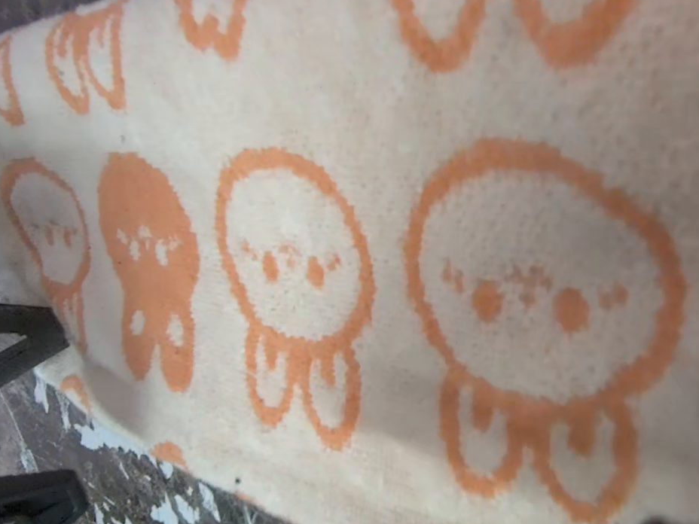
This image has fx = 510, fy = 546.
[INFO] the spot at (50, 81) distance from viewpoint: 18 cm
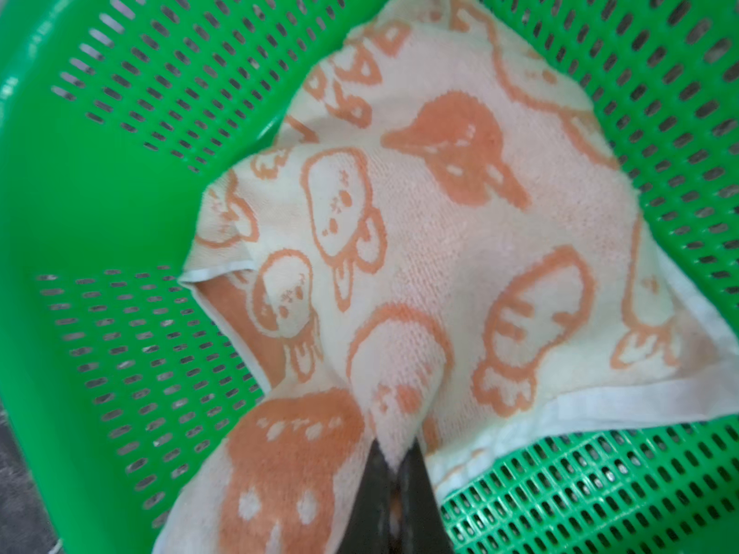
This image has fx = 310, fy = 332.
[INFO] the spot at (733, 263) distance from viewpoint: 11 cm
